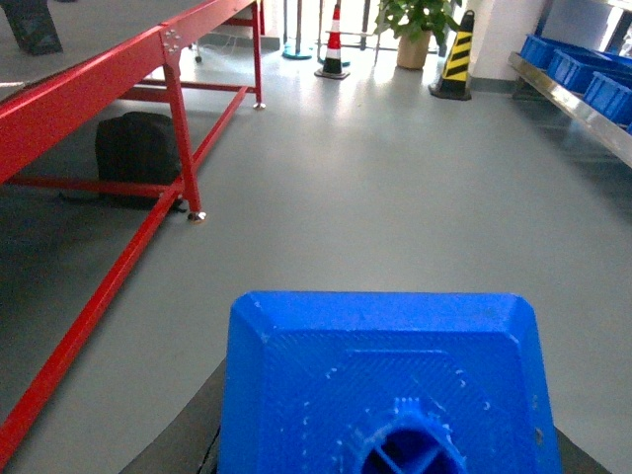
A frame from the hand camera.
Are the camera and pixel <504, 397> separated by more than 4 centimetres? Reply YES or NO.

YES

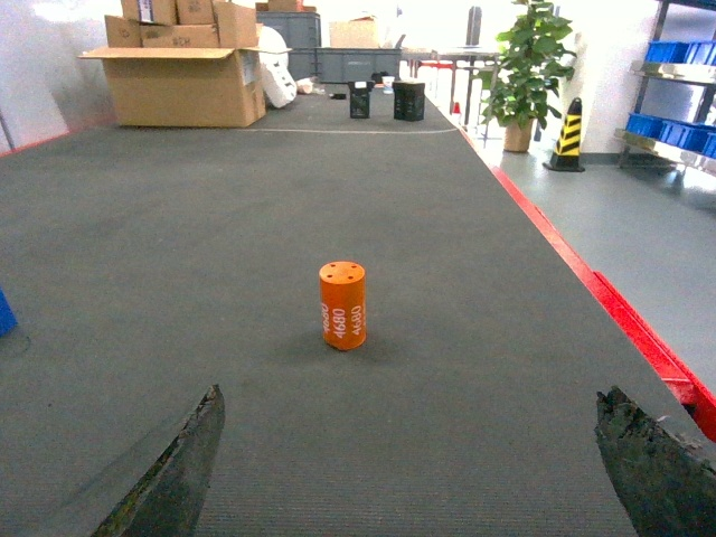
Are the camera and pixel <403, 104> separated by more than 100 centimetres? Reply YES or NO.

YES

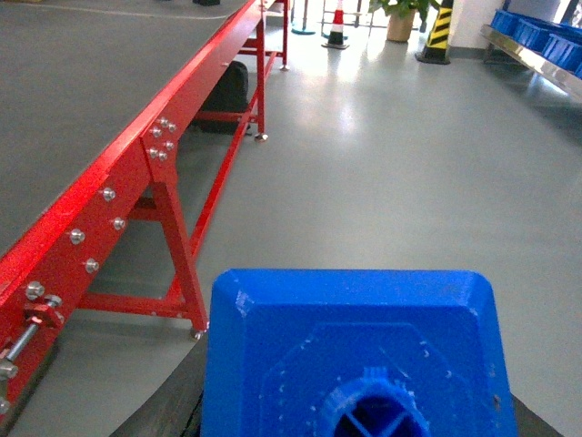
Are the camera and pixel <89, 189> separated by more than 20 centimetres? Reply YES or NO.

YES

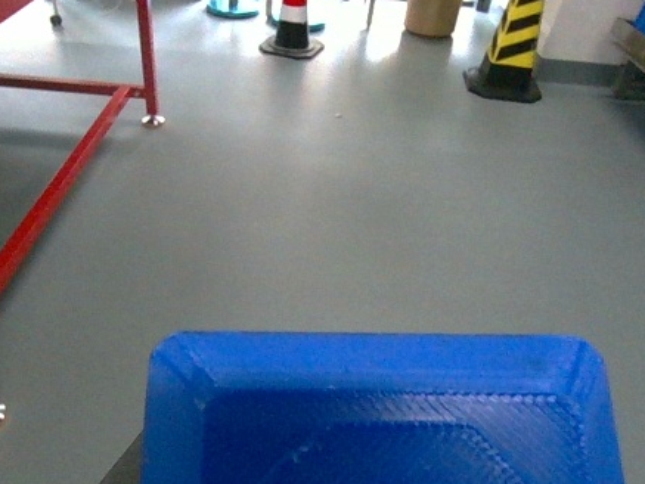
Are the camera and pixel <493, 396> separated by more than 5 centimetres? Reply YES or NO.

YES

